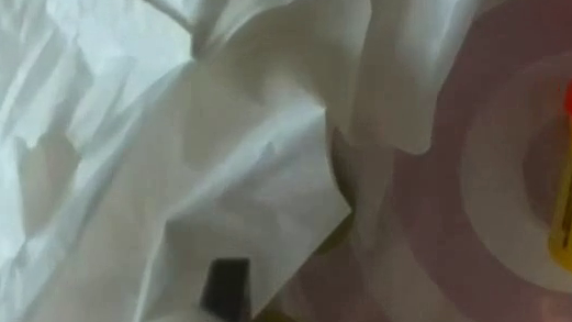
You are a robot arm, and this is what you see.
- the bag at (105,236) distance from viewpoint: 15.5 centimetres
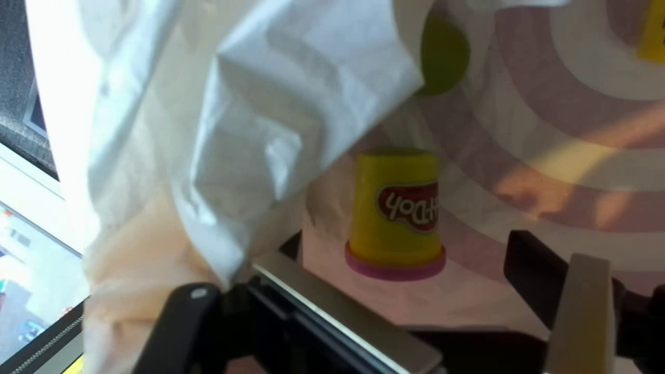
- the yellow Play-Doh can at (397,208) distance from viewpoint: 17.0 centimetres
